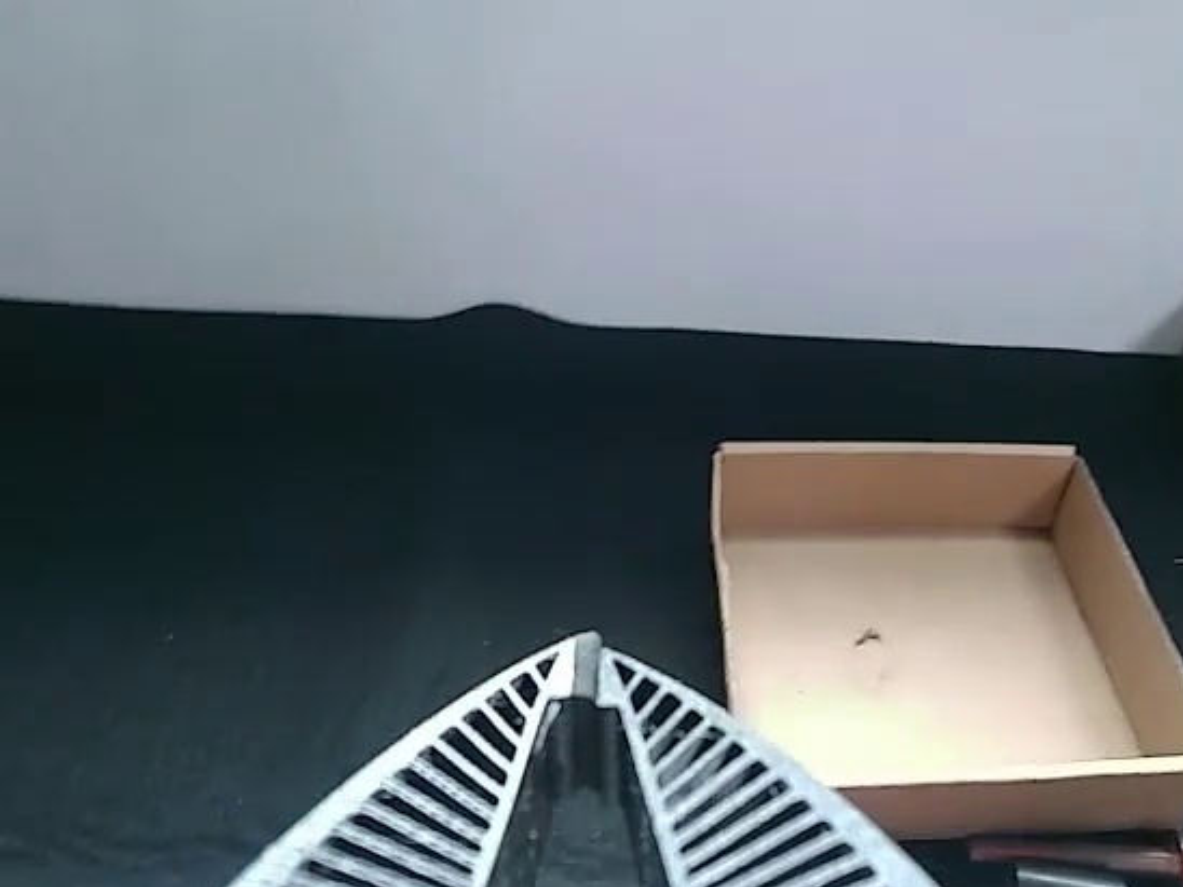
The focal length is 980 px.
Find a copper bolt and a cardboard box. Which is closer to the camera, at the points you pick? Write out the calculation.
Copper bolt: pixel (1181, 862), depth ≈ 32.4 cm
Cardboard box: pixel (946, 637), depth ≈ 38.0 cm
Comparison: 32.4 < 38.0
Closer to the camera: copper bolt
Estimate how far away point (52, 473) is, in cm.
39.6
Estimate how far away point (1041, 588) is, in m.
0.406
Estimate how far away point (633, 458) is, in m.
0.437
